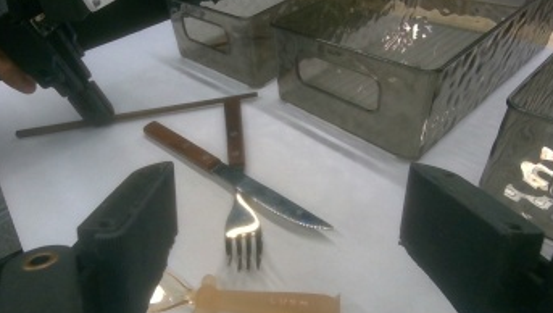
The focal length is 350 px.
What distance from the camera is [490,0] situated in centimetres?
40.7

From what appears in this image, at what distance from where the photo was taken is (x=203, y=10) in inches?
14.11

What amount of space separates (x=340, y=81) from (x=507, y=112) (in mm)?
146

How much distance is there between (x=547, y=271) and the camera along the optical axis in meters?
0.067

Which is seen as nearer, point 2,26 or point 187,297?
point 187,297

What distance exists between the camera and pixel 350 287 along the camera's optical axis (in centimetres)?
20.0

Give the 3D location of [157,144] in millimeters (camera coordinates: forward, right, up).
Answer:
(316, -110, 11)

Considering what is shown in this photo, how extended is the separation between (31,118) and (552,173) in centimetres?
45.3

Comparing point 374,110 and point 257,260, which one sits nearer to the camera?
point 257,260

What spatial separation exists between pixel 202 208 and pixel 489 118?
0.814 ft

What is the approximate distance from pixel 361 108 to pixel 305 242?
0.115m

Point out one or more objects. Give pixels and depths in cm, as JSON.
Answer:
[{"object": "amber spoon", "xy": [263, 305], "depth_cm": 18.4}, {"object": "wooden-handled knife", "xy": [231, 176], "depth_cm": 26.5}, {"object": "fork", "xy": [239, 200], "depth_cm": 25.5}]

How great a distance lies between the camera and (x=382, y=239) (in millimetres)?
222

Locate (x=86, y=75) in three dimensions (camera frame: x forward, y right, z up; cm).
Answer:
(32.9, -18.5, 7.9)

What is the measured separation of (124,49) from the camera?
0.490 metres

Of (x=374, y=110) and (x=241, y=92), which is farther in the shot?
(x=241, y=92)

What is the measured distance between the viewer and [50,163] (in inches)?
12.11

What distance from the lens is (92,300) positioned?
0.063 metres
